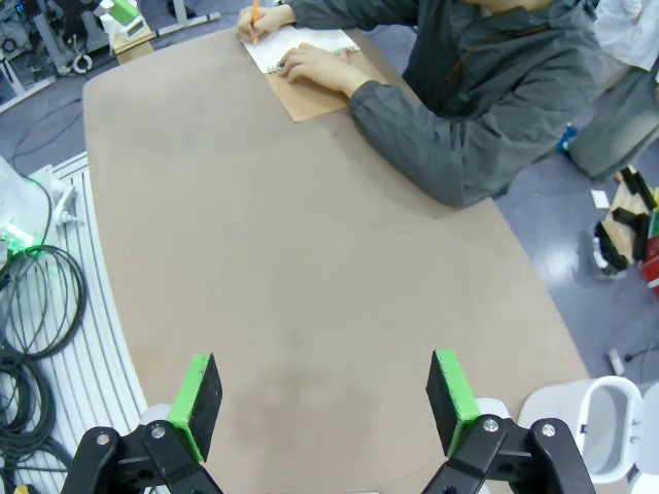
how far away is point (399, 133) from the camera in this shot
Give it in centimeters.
52.3 cm
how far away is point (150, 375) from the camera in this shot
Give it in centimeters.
42.7 cm
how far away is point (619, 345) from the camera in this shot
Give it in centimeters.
143.5 cm
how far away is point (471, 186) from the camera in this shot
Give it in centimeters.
51.3 cm
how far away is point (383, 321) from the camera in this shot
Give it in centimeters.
48.3 cm
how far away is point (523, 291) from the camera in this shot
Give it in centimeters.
52.0 cm
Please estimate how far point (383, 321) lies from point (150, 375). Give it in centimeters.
31.3 cm
